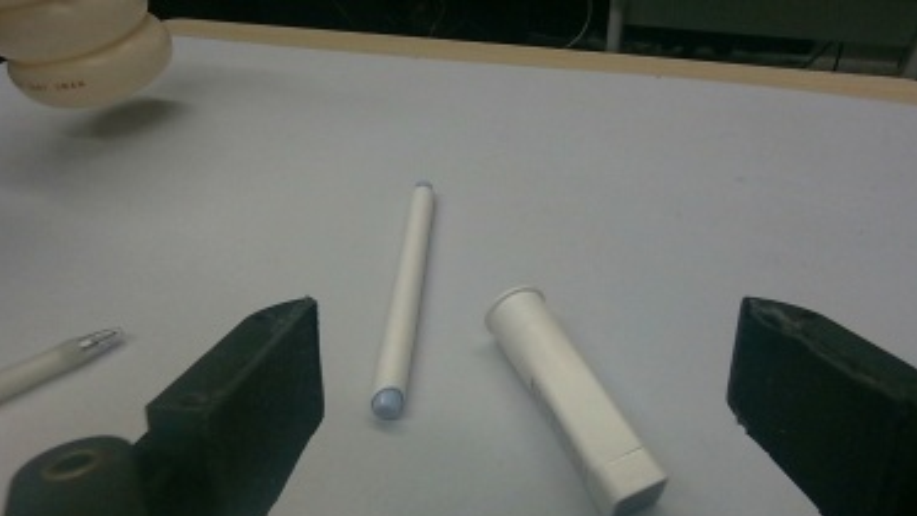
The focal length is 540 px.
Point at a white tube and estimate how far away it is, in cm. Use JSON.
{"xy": [623, 475], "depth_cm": 15.3}
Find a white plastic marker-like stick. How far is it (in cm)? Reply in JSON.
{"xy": [399, 337], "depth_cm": 21.3}
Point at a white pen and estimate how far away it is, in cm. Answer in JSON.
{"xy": [72, 352], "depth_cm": 22.7}
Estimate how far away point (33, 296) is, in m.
0.263
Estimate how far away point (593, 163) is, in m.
0.310
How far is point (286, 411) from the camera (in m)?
0.081
